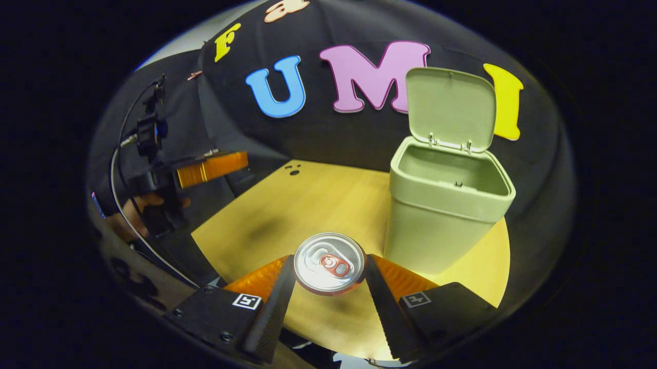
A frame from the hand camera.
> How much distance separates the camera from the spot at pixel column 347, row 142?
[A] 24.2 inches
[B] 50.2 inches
[A]
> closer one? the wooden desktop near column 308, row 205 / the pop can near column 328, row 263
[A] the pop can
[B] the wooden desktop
[A]
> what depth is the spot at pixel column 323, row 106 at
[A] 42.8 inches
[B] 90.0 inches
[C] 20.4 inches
[C]
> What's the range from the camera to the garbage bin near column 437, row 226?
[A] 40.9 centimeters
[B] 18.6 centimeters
[B]
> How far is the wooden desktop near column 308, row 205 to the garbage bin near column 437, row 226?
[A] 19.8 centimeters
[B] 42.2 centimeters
[B]
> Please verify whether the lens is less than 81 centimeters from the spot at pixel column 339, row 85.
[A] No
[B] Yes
[B]
